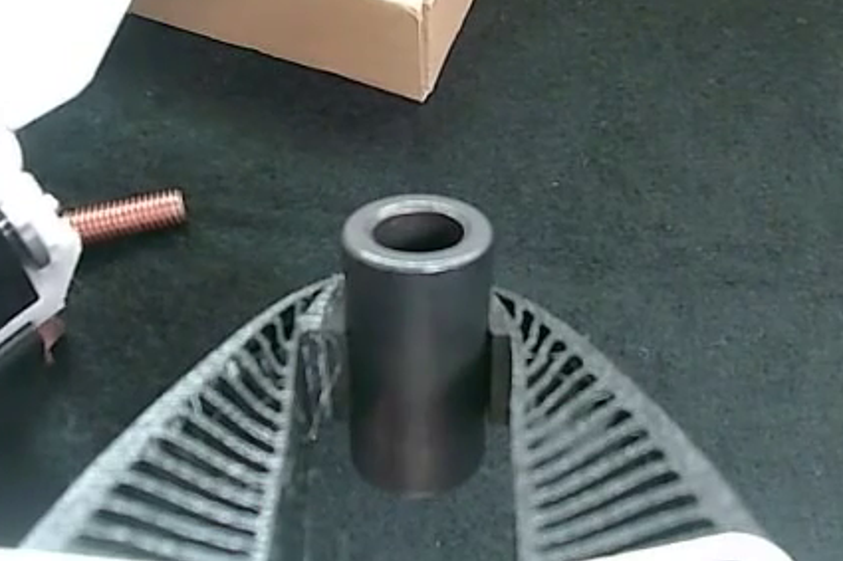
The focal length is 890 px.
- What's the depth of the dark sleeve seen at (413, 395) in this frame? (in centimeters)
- 11.8cm.
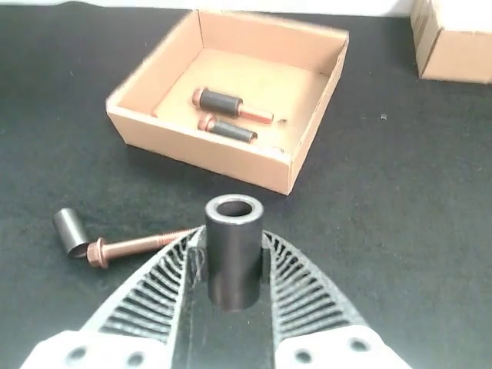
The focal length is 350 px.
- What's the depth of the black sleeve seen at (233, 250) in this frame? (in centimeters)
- 11.4cm.
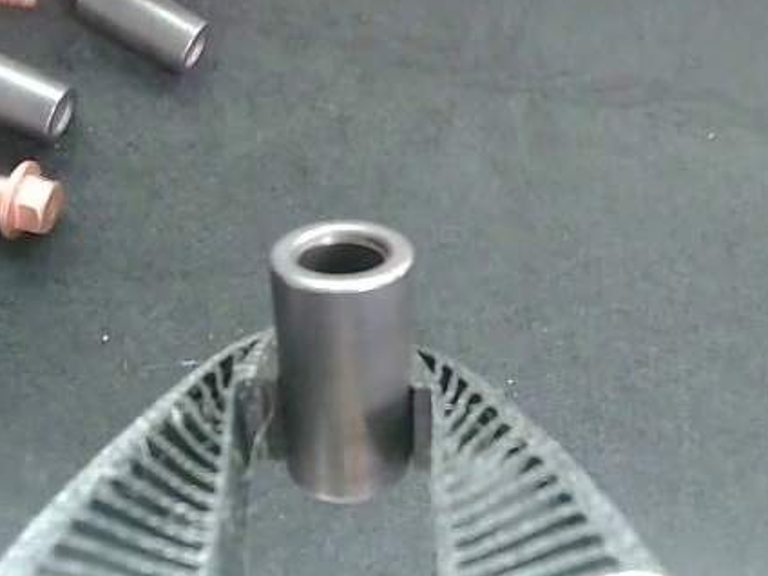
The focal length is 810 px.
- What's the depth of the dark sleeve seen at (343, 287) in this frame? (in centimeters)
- 10.9cm.
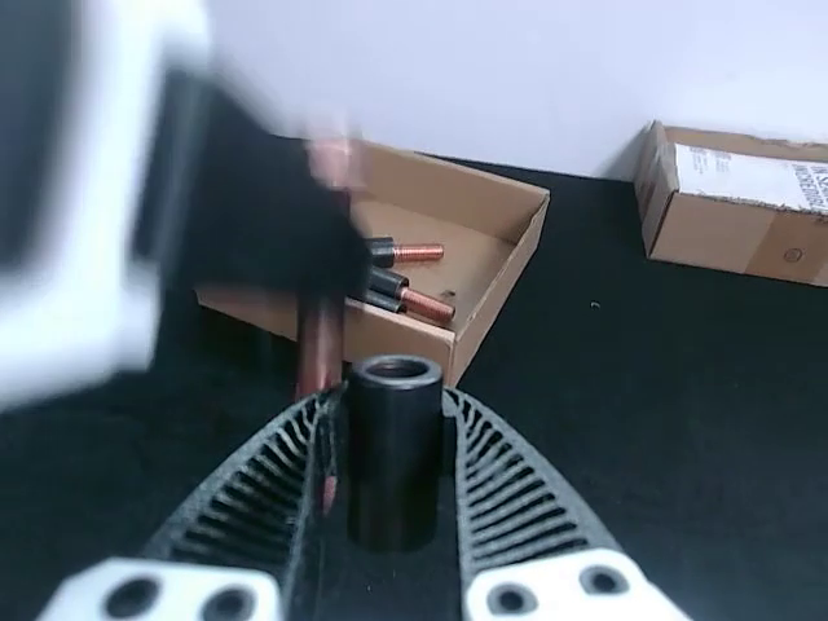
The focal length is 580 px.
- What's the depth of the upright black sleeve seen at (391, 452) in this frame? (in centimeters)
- 12.3cm.
